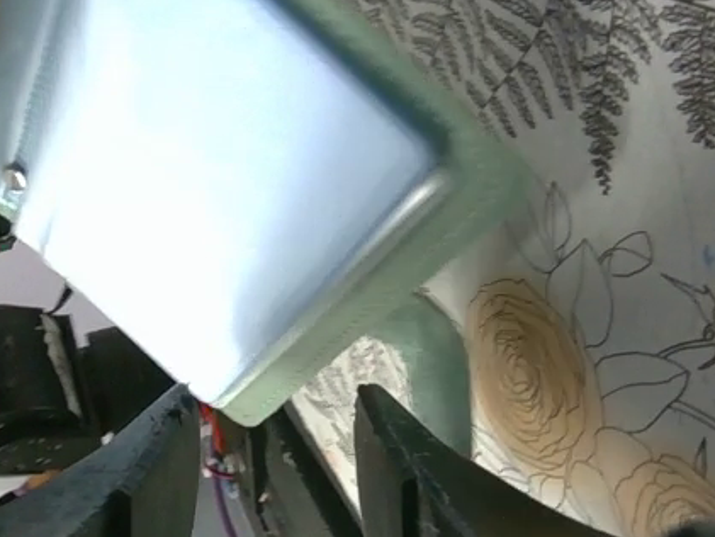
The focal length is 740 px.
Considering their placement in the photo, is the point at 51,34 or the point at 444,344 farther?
the point at 444,344

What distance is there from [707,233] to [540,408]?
0.053 m

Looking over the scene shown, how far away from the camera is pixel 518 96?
0.421 feet

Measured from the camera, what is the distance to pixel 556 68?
0.391ft

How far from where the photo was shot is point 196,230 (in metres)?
0.125

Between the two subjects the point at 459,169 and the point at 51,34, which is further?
the point at 51,34

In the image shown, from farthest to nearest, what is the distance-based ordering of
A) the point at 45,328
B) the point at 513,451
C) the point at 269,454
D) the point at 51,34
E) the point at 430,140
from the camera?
1. the point at 45,328
2. the point at 269,454
3. the point at 513,451
4. the point at 51,34
5. the point at 430,140

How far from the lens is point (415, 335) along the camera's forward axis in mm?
161

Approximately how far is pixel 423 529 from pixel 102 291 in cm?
8.7

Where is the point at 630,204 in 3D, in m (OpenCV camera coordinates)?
(0.039, -0.009, 0.111)

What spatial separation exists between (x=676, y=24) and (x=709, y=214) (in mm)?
24

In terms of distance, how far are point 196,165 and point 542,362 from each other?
72 mm

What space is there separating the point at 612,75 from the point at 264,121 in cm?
5.0

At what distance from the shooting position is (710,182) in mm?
98

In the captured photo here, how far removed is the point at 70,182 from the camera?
135mm

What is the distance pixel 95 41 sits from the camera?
0.116 meters

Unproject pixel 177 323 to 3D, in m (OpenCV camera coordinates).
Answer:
(-0.035, 0.011, 0.139)

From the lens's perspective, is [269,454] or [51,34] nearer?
[51,34]

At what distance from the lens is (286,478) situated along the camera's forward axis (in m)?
0.324

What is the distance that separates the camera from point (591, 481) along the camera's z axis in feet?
0.435

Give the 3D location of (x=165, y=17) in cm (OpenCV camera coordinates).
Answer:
(-2.8, -3.6, 10.6)

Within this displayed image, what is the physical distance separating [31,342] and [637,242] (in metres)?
0.334

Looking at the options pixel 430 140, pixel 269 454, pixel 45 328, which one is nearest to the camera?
pixel 430 140
